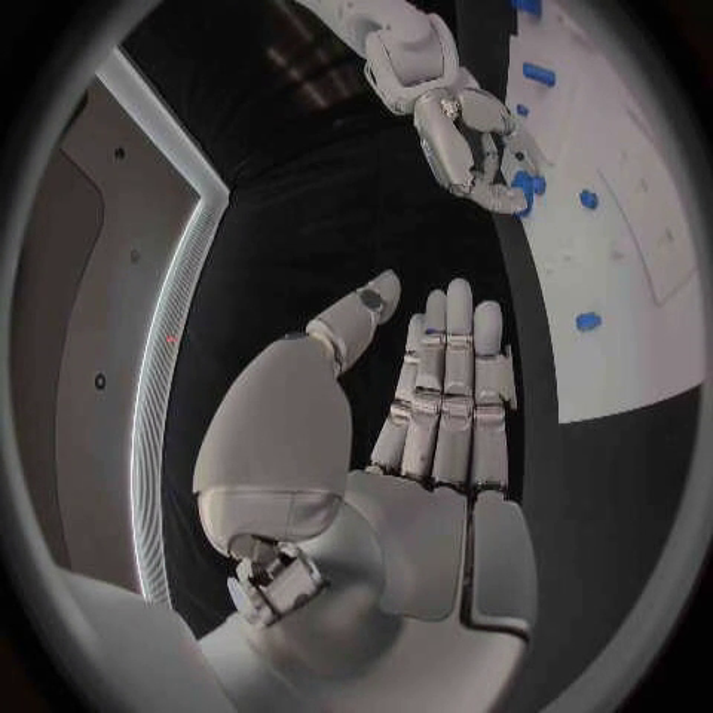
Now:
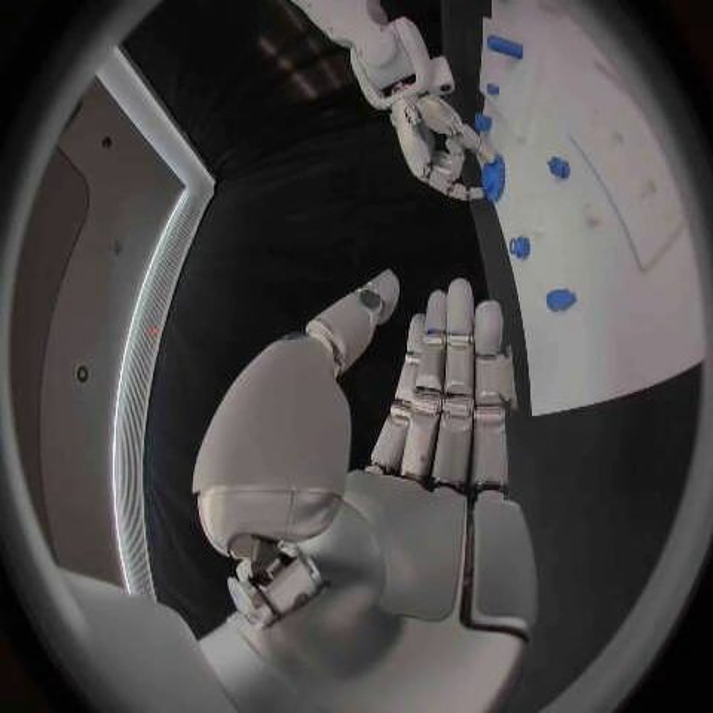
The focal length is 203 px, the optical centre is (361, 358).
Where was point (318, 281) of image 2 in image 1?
[339, 291]
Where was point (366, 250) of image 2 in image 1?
[386, 260]
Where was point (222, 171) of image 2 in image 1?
[236, 181]
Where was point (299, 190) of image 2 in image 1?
[316, 200]
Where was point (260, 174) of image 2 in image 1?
[275, 184]
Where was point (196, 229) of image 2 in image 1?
[212, 239]
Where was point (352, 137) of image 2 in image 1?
[367, 145]
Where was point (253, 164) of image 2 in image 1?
[267, 173]
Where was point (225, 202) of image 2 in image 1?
[239, 212]
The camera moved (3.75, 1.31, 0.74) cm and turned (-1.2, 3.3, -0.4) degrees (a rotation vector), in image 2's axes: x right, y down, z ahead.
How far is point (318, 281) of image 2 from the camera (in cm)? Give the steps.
Same point in image 1: (339, 291)
Lens distortion: too large to triangulate
Depth ≈ 74.6 cm
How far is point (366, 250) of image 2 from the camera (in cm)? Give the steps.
Same point in image 1: (386, 260)
Lens distortion: too large to triangulate
Depth ≈ 72.4 cm
